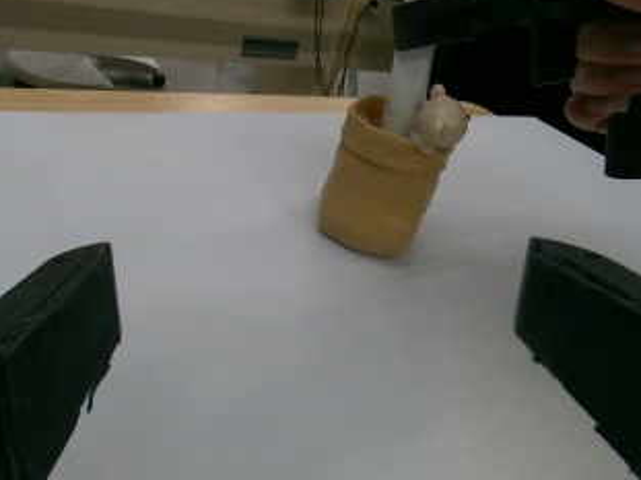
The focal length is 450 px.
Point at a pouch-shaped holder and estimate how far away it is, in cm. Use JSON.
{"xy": [380, 186], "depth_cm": 25.9}
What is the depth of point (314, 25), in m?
1.481
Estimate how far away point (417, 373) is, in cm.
21.6
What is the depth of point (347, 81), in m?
1.660
